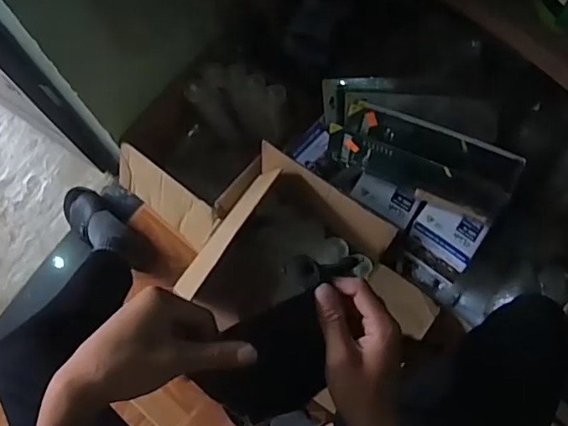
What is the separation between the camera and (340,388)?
402 mm

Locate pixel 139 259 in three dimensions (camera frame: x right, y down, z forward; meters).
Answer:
(-0.299, 0.095, 1.039)

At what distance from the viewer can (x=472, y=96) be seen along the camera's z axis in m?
0.84

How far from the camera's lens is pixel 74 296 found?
3.031 ft

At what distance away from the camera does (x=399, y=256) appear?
0.84 metres

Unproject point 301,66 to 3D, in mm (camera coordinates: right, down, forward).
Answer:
(37, -283, 972)

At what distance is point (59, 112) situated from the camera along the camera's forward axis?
0.92 meters

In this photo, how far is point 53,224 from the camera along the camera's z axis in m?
1.17

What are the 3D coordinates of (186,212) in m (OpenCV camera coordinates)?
(-0.177, -0.001, 0.923)

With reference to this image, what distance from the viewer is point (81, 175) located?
1209 mm

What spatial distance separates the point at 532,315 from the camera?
22.53 inches

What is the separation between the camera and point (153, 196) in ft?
3.18
